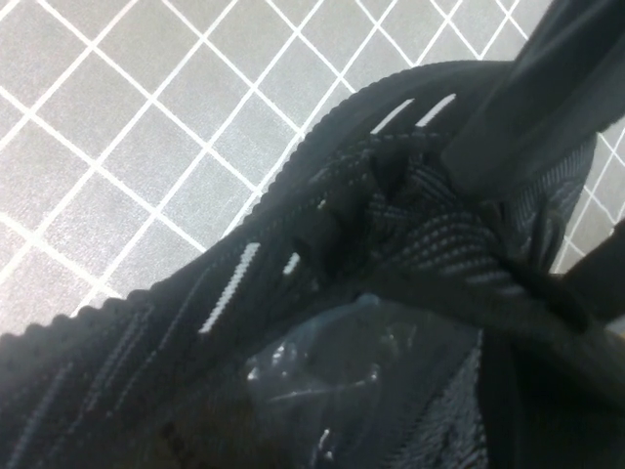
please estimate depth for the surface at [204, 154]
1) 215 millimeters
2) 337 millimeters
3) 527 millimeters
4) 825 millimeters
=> 2
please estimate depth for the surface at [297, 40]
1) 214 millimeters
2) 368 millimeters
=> 2
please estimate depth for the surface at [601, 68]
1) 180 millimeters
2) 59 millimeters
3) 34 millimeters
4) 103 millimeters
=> 4
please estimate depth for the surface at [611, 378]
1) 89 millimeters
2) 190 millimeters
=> 1
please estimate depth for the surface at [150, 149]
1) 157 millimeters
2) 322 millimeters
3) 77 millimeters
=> 2
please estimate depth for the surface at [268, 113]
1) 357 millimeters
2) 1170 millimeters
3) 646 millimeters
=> 1
